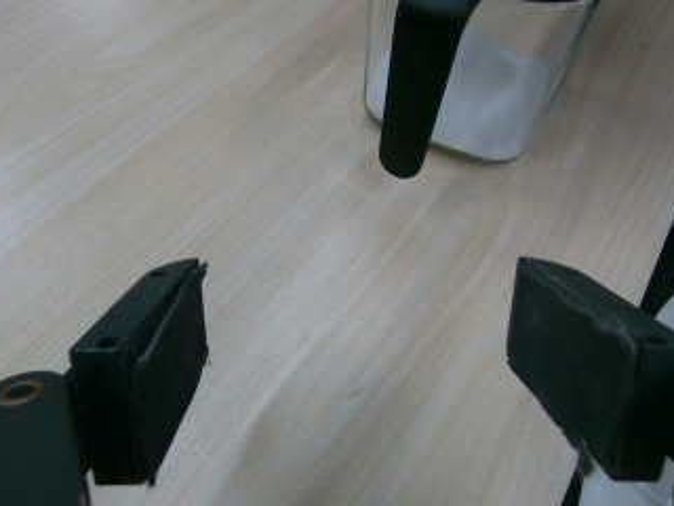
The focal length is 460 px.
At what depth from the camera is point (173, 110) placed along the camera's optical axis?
0.208m

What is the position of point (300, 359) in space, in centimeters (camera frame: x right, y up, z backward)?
(-1.2, -3.4, -14.4)

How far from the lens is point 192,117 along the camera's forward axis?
20.6 centimetres

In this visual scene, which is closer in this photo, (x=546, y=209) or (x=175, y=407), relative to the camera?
(x=175, y=407)

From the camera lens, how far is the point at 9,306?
15.3 centimetres

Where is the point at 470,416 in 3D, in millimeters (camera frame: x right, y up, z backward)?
(39, -48, -135)

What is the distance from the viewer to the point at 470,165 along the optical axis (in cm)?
18.8

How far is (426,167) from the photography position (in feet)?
0.617

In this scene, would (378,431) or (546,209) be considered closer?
(378,431)

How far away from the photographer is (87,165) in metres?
0.190

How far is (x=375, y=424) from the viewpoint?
13.3 cm

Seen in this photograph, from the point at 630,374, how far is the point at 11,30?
320mm

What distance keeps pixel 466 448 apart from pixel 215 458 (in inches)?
2.79

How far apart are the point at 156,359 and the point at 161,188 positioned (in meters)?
0.127

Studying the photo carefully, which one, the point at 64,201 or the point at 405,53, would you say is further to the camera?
the point at 64,201

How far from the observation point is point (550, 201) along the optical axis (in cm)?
17.8

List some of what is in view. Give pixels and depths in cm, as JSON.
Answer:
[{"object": "jar", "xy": [496, 85], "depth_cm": 15.8}]

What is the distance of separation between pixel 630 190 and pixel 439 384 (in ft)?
0.372
